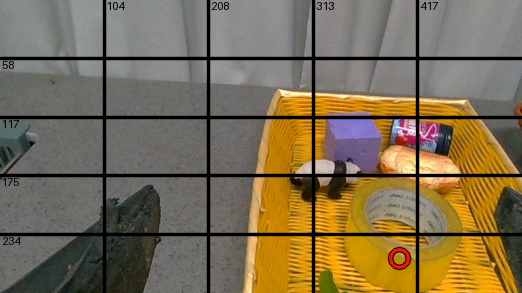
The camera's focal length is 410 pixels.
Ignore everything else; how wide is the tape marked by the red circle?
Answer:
10.4 cm.
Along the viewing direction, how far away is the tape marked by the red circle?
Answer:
36.2 cm.
